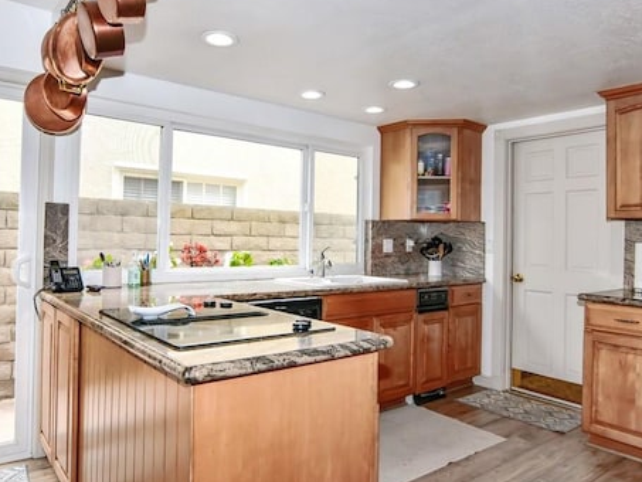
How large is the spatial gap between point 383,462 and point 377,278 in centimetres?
151

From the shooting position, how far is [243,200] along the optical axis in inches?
143

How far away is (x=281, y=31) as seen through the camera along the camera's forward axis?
7.62 ft

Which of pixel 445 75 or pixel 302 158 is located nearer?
pixel 445 75

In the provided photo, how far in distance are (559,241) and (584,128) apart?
876 millimetres

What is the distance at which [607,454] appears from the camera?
9.58ft

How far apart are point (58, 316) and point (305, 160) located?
7.70ft

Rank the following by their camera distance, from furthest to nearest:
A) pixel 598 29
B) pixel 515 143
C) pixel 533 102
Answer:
pixel 515 143 > pixel 533 102 > pixel 598 29

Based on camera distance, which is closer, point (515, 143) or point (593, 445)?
point (593, 445)

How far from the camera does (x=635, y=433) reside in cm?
282

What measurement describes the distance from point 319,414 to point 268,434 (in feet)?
0.52

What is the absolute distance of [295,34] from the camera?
235 centimetres

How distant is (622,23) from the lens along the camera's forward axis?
2.23m

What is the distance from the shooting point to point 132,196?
3.03 metres

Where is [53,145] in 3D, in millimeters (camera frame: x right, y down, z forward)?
(-1490, -532, 2610)

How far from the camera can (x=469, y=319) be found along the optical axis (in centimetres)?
405

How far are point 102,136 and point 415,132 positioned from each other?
2.46 meters

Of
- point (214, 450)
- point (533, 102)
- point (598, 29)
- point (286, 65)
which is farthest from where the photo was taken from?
point (533, 102)

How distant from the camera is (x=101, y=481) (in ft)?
5.18

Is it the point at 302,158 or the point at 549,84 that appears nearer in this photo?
the point at 549,84

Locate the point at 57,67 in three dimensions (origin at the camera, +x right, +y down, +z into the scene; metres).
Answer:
(-0.98, -0.65, 1.74)

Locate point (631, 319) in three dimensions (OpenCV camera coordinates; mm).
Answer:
(1738, 441, 2837)

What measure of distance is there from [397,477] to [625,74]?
8.46 ft
